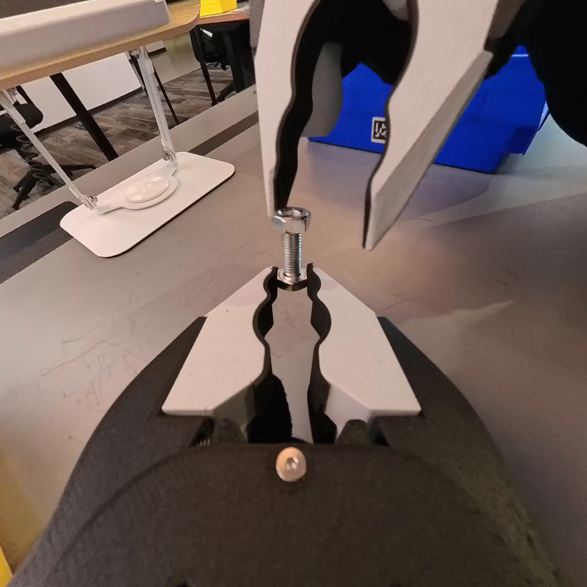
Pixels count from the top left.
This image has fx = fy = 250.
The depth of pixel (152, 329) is 8.7 in.
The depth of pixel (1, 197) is 86.8 in.
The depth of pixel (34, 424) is 7.3 in.
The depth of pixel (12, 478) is 6.5 in.
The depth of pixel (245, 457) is 2.0 in.
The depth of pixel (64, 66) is 8.7 in.
